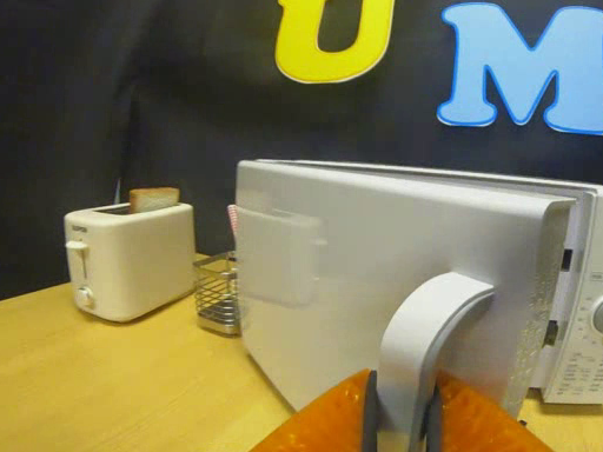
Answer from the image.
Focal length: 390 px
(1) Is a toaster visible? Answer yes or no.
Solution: yes
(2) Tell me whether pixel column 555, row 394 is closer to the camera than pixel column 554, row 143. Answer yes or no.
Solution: yes
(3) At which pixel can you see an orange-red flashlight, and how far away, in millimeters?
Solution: not in the image
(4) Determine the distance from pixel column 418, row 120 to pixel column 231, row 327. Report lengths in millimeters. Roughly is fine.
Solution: 501 millimeters
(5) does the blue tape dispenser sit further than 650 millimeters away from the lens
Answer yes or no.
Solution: blue tape dispenser not found
